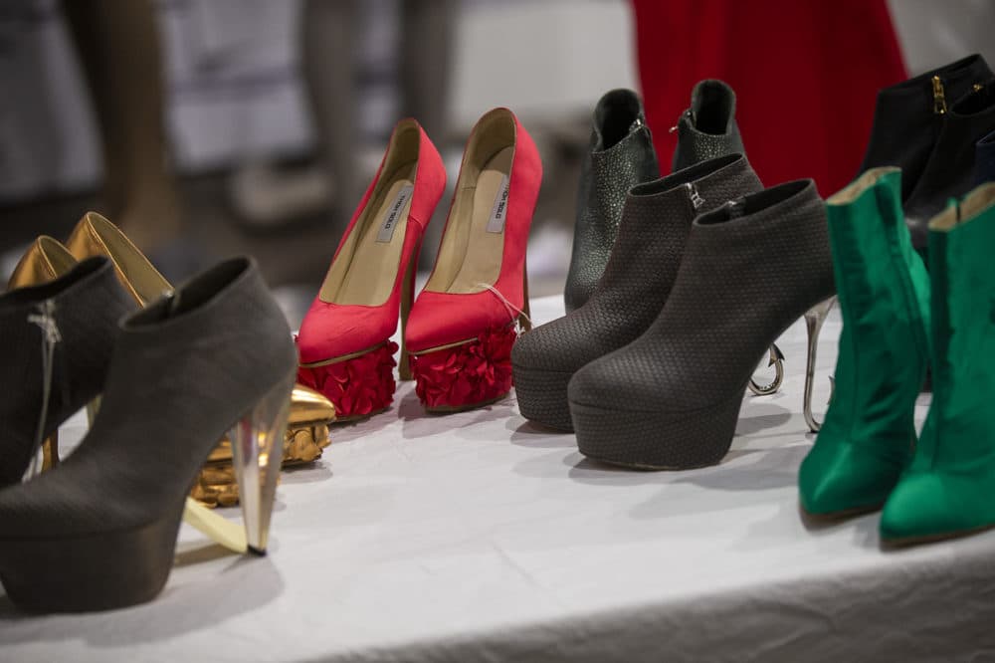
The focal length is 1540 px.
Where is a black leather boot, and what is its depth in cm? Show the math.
Location: (706, 333)
Edge pixels: (609, 461), (816, 192)
Size in pixels = √((816 − 609)² + (461 − 192)²) = 339 px
Real size ≈ 22.0 cm
Distance from the camera = focal length × real size ÷ size in pixels = 1540 × 22.0 ÷ 339 = 99.9 cm
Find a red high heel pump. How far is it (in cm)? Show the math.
Location: (479, 273)
Edge pixels: (449, 410), (511, 114)
Size in pixels = √((511 − 449)² + (410 − 114)²) = 302 px
Real size ≈ 23.9 cm
Distance from the camera = focal length × real size ÷ size in pixels = 1540 × 23.9 ÷ 302 = 121.9 cm
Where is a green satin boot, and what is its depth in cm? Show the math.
Location: (870, 352)
Edge pixels: (855, 514), (888, 167)
Size in pixels = √((888 − 855)² + (514 − 167)²) = 349 px
Real size ≈ 21.1 cm
Distance from the camera = focal length × real size ÷ size in pixels = 1540 × 21.1 ÷ 349 = 93.1 cm
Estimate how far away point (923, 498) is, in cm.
89.2
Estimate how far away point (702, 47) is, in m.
1.662
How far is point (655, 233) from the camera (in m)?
1.067
